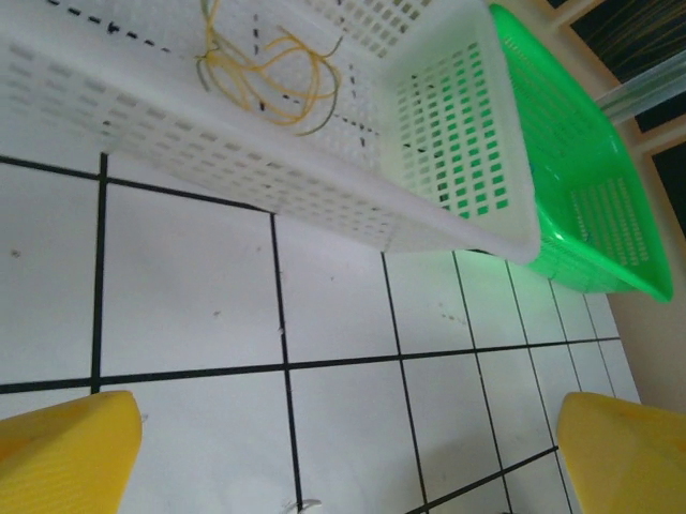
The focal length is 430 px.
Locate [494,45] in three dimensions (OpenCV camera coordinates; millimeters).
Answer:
(129, -179, 352)

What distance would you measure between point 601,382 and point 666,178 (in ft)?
1.198

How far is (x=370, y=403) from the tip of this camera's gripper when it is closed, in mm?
198

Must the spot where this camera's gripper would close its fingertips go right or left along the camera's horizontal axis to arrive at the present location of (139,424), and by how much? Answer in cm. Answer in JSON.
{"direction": "left", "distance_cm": 4.7}

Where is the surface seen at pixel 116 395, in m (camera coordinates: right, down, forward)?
(-0.046, 0.028, 0.086)

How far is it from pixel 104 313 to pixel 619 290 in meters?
0.554

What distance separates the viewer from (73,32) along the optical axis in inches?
4.60

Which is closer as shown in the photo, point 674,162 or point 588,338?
point 588,338

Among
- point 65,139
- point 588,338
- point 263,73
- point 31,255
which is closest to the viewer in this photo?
point 31,255

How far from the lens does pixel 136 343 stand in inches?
7.88

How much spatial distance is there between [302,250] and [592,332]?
1.544ft

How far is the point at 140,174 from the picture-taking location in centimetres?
22.8

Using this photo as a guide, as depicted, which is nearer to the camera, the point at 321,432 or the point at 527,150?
the point at 321,432

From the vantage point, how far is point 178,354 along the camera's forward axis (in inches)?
8.30

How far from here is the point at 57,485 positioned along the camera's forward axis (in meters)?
0.069

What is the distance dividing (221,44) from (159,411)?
238 mm

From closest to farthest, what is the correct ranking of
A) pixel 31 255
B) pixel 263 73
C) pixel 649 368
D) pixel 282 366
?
pixel 31 255, pixel 282 366, pixel 263 73, pixel 649 368

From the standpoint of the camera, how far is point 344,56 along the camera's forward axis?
14.95 inches

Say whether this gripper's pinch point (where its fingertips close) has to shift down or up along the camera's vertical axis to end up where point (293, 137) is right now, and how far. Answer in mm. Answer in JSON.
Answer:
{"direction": "up", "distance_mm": 80}

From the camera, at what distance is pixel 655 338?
650mm

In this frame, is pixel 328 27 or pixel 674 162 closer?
pixel 328 27

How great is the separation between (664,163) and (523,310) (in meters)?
0.435

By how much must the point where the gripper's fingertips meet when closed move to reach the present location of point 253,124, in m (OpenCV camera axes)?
(-0.032, -0.082, 0.055)

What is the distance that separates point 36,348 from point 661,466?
0.208 meters

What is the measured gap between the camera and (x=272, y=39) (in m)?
0.325

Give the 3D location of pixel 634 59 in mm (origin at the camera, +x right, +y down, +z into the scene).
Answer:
(445, -304, 637)

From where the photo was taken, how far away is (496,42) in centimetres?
35.4
